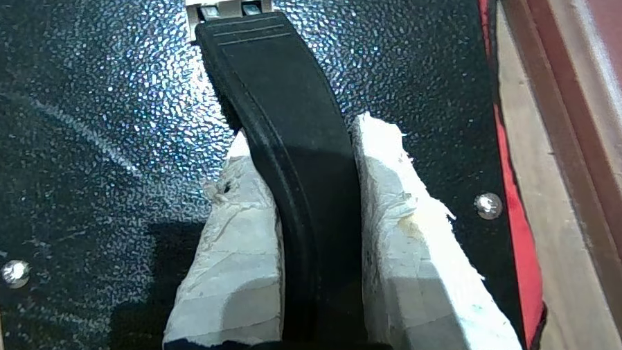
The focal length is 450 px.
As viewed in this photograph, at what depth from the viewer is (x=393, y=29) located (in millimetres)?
124

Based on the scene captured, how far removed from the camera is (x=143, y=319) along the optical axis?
113mm

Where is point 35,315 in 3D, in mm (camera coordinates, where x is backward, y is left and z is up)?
(-109, 70, -36)

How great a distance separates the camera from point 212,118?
0.115 meters

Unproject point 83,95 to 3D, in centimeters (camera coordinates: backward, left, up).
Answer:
(-11.1, 5.9, 2.0)

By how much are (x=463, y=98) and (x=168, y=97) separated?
80mm

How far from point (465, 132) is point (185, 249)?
82 mm

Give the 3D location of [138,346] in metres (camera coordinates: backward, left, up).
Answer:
(-0.113, 0.044, -0.044)

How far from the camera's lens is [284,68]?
0.105 meters

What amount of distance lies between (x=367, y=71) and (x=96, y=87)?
7.2cm

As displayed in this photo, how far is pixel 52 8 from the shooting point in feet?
0.356

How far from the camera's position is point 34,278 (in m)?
0.109

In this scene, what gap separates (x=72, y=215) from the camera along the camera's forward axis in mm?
111

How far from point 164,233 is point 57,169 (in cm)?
3.2

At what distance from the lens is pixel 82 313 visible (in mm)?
111

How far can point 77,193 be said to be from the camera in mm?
111

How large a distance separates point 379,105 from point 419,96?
12 mm

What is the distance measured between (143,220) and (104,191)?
0.012m
